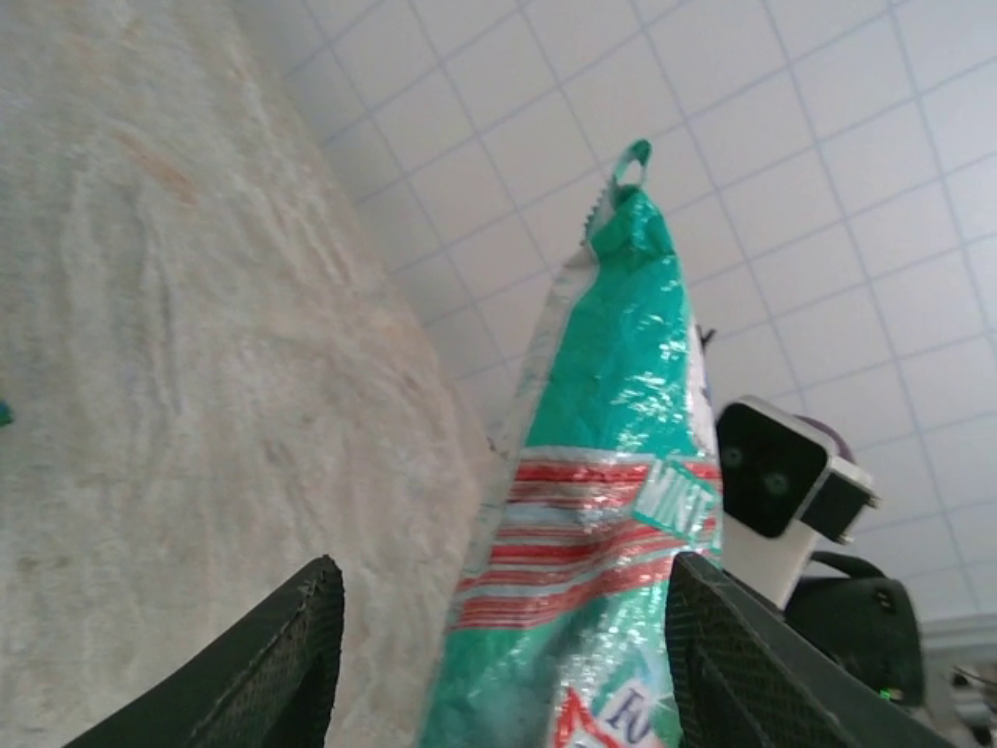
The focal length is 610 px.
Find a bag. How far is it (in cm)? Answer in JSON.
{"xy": [555, 661], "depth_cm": 9.4}
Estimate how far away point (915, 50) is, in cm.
44.8
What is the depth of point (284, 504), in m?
0.382
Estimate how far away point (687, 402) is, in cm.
11.2
